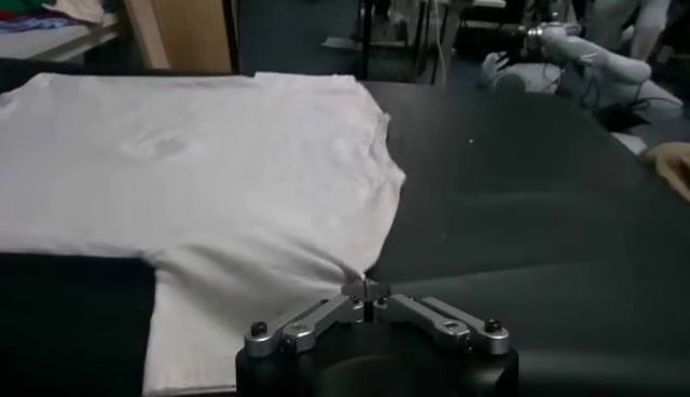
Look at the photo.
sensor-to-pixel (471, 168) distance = 18.9 inches
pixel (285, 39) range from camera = 140.0 inches
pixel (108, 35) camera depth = 39.9 inches
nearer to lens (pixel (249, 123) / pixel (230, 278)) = pixel (230, 278)
